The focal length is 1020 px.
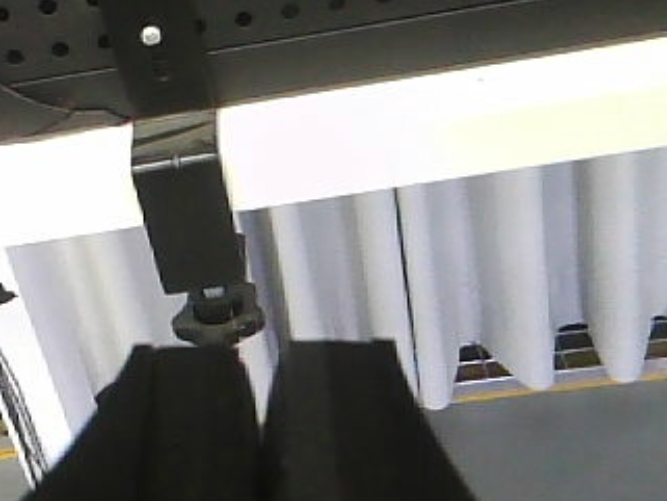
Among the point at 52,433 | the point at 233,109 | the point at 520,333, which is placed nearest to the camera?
the point at 233,109

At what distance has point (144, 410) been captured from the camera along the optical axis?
99mm

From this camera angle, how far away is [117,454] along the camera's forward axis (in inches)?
3.57

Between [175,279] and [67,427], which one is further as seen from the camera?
[67,427]

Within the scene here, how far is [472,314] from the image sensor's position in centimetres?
137.8

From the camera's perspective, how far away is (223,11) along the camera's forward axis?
13.31 inches

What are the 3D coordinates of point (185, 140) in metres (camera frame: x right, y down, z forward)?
(-0.050, -0.037, 0.345)

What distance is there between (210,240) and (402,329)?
972mm

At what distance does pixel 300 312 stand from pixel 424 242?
18.4 centimetres

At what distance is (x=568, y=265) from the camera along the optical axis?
4.455 feet

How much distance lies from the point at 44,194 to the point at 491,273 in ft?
3.33

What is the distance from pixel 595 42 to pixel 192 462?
301 mm

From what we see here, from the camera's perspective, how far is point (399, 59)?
0.36 m

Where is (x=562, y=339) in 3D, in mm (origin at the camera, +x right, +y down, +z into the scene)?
(308, 119, 1435)

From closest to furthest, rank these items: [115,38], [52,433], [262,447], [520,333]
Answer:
[262,447] → [115,38] → [52,433] → [520,333]

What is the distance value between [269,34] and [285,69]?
0.01 metres

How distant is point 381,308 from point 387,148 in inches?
38.09

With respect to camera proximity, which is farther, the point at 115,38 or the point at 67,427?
the point at 67,427

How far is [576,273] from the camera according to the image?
4.483 feet

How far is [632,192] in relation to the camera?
1.24 meters

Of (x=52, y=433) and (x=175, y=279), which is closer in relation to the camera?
(x=175, y=279)

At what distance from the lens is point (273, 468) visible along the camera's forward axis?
0.09 m

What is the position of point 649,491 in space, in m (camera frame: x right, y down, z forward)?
(0.368, 0.280, 1.274)
